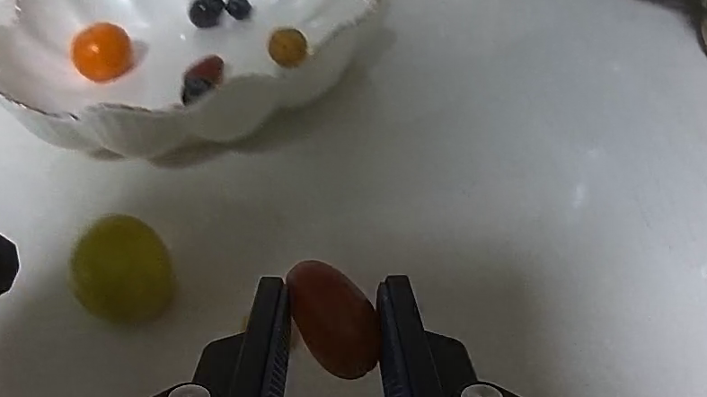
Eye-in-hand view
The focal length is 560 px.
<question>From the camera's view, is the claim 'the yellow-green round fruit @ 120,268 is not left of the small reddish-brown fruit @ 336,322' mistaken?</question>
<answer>yes</answer>
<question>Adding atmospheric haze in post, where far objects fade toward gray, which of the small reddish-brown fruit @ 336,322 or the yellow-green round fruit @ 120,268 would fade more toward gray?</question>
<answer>the yellow-green round fruit</answer>
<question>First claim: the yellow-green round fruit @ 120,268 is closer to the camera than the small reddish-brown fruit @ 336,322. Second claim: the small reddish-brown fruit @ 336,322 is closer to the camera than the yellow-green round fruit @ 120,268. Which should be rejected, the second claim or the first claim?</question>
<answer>the first claim</answer>
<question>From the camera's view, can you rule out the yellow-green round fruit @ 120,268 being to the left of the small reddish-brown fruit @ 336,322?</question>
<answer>no</answer>
